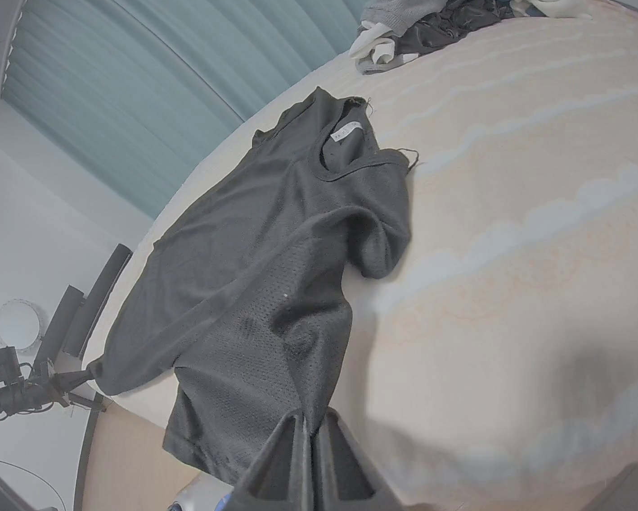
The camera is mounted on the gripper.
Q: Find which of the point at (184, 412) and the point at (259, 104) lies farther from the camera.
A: The point at (259, 104).
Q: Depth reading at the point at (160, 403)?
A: 16.5 centimetres, roughly.
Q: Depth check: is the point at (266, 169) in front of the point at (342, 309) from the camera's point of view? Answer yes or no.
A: no
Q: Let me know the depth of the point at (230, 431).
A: The camera is 9.6 centimetres from the point at (230, 431).
